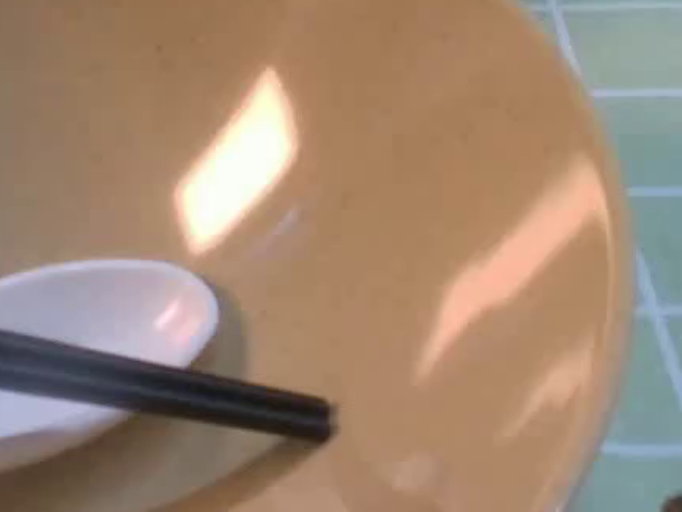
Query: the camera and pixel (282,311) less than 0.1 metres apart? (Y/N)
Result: N
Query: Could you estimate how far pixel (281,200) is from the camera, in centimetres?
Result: The estimated depth of pixel (281,200) from the camera is 26.3 centimetres.
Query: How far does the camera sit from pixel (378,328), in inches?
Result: Measured from the camera, pixel (378,328) is 9.4 inches away.
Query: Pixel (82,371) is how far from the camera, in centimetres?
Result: Looking through the camera, pixel (82,371) is about 20.6 centimetres away.
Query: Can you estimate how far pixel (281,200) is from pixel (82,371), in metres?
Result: Pixel (281,200) lies at a distance from pixel (82,371) of about 0.069 metres.
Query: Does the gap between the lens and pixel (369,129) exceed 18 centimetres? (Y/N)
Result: Y
